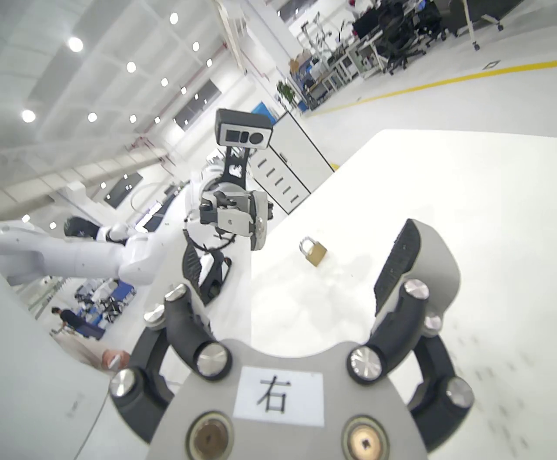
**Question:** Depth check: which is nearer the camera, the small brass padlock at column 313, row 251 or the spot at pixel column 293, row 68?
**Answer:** the small brass padlock at column 313, row 251

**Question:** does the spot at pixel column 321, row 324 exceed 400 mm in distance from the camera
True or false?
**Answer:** false

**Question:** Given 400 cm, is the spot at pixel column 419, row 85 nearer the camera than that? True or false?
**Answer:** true

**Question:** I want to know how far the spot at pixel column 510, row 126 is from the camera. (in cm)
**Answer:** about 118.8 cm

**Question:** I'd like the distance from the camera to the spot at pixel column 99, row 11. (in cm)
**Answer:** about 268.1 cm

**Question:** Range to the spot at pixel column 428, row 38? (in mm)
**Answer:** about 3677 mm

